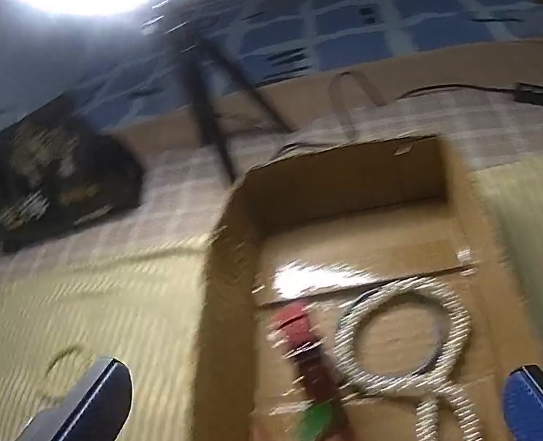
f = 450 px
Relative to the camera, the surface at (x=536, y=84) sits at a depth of 0.415m.
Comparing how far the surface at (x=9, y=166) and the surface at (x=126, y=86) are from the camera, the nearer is the surface at (x=9, y=166).
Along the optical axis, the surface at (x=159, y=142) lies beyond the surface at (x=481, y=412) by 0.355m.
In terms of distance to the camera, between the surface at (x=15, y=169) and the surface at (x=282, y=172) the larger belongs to the surface at (x=15, y=169).
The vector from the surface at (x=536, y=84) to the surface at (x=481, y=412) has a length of 0.370m.
